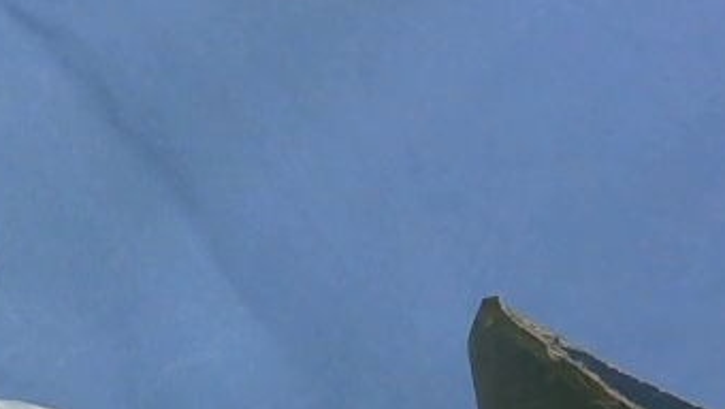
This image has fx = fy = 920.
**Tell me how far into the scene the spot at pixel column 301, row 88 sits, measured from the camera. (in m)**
About 0.318 meters

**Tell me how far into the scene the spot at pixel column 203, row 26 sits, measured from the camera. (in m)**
About 0.312 meters

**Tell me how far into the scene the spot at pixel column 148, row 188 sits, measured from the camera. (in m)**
About 0.296 meters

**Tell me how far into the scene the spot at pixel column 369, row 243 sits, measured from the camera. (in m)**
About 0.314 meters

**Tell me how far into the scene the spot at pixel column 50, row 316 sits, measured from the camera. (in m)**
About 0.279 meters

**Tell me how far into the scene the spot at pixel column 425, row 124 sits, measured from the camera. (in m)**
About 0.328 meters

